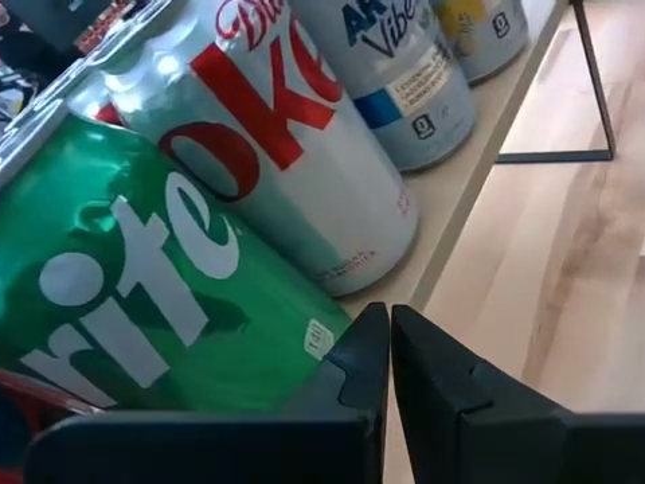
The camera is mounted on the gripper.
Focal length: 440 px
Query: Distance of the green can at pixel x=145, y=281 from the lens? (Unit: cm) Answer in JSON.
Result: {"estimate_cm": 9.7}
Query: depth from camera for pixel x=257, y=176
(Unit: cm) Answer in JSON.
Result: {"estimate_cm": 13.7}
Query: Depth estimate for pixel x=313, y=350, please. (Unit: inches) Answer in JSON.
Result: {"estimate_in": 5.2}
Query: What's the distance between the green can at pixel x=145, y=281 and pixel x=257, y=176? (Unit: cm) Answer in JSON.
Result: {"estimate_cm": 5.3}
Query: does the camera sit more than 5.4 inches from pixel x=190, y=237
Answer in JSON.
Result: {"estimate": false}
